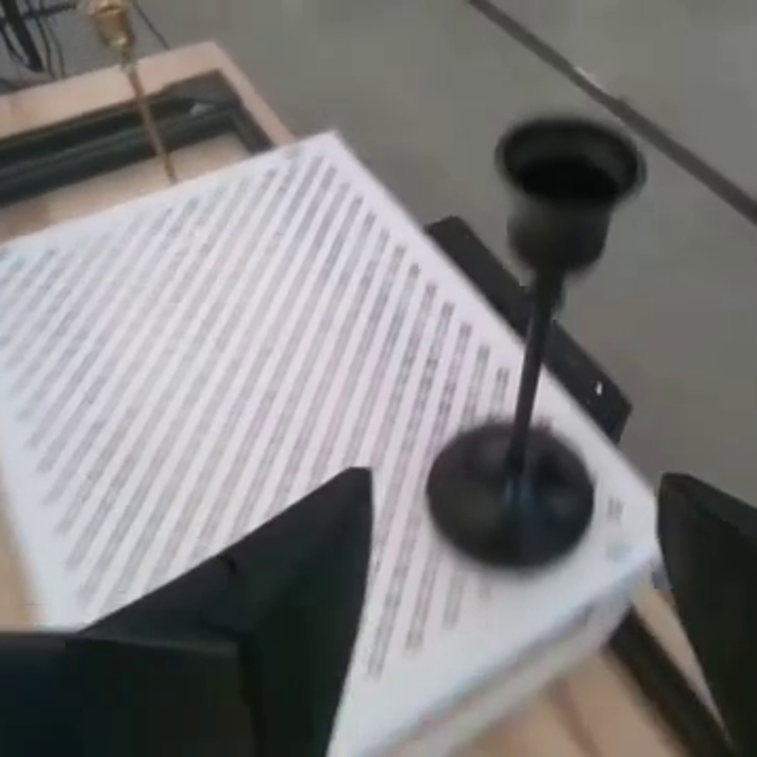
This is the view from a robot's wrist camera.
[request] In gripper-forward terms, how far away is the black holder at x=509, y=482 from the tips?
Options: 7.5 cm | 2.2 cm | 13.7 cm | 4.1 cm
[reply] 13.7 cm
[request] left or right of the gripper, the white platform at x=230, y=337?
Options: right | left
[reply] left
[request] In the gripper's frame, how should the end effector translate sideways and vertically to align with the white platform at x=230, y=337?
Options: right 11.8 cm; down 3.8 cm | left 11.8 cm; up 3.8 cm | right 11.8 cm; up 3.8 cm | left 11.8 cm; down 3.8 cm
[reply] left 11.8 cm; down 3.8 cm
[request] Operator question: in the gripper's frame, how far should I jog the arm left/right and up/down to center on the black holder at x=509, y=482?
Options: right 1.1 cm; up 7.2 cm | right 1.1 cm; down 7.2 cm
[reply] right 1.1 cm; down 7.2 cm
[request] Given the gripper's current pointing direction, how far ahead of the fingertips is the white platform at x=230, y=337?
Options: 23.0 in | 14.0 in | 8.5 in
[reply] 8.5 in
